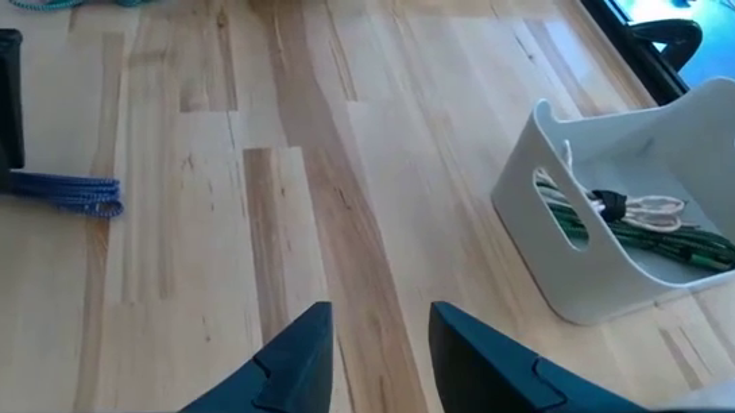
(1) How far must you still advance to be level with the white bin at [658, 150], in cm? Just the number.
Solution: 28.2
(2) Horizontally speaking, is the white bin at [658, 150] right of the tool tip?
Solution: yes
